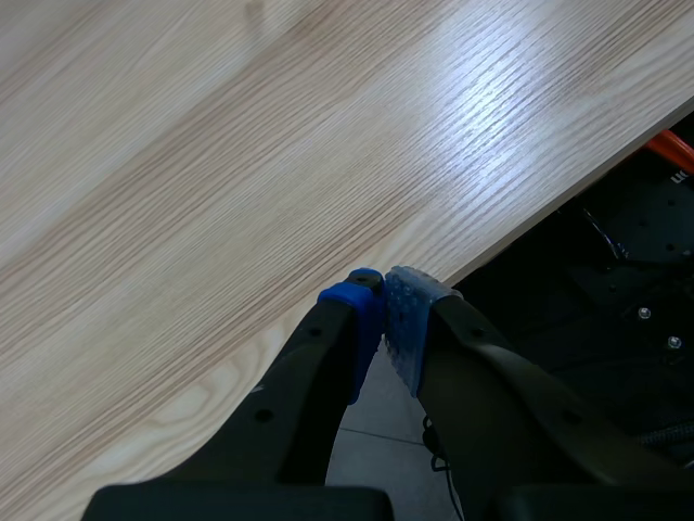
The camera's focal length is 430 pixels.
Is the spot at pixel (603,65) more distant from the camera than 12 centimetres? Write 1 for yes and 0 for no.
1
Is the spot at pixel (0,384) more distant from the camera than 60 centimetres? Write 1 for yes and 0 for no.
0
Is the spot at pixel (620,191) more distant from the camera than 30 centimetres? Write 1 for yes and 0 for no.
1
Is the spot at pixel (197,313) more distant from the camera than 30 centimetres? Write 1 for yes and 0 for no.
0
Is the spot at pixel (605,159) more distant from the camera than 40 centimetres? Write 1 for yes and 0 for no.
0
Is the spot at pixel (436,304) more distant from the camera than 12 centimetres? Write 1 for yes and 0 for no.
0
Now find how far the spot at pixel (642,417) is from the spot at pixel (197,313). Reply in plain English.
Between the spot at pixel (197,313) and the spot at pixel (642,417), the distance is 35.0 centimetres.
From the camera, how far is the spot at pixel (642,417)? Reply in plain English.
The image puts the spot at pixel (642,417) at a depth of 34.0 centimetres.
